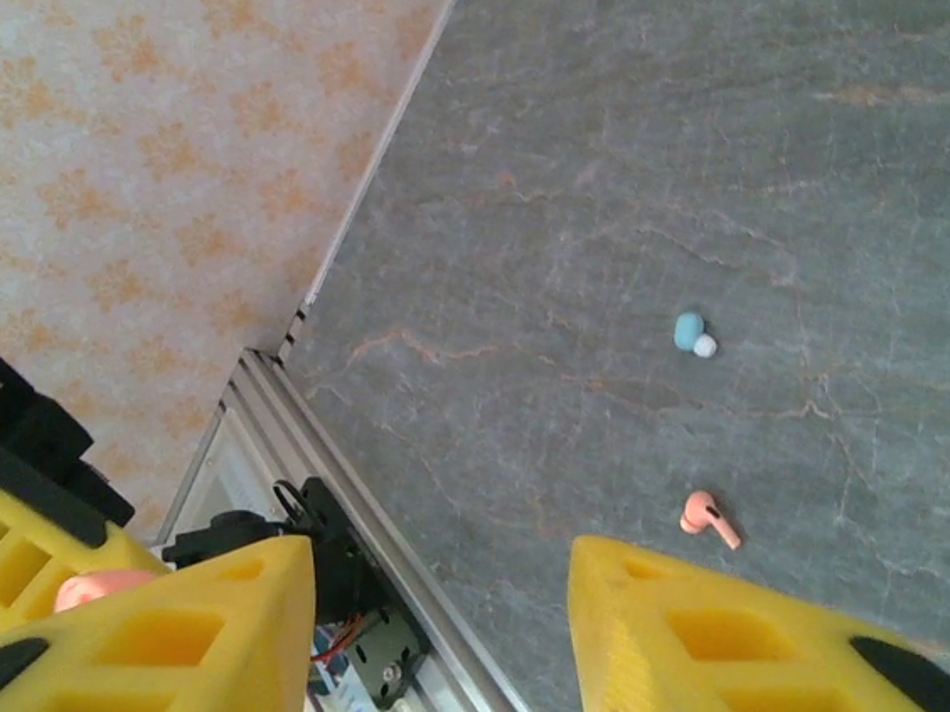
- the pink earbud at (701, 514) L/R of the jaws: right
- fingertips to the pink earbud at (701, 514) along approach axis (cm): 19.1
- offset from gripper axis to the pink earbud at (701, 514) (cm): 13.4 to the right, 16.6 down
